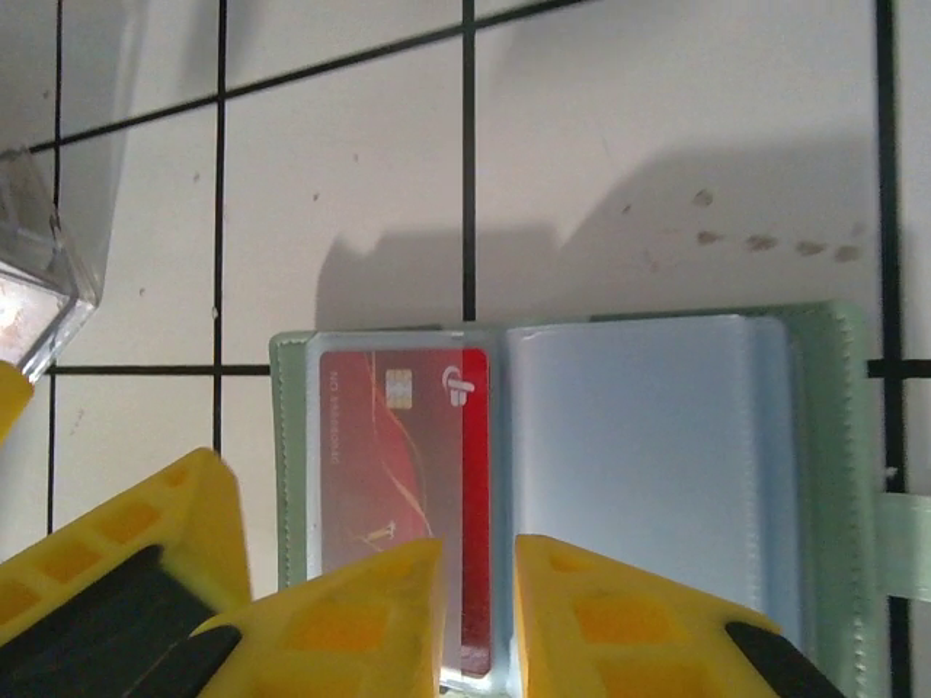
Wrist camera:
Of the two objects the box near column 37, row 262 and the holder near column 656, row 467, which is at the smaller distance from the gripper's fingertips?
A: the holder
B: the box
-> A
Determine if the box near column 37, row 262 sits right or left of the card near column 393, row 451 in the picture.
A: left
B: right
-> A
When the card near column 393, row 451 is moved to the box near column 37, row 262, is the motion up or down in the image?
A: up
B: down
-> A
